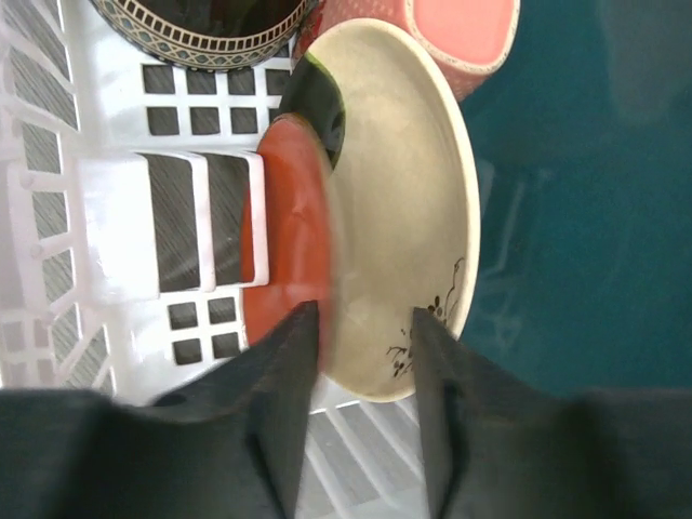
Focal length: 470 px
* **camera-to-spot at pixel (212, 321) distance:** 26.0 centimeters
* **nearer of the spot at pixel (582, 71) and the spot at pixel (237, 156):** the spot at pixel (582, 71)
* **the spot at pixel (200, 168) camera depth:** 20.3 centimeters
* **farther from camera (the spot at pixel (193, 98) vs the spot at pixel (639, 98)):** the spot at pixel (193, 98)
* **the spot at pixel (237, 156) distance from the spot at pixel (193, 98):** 5.5 centimeters
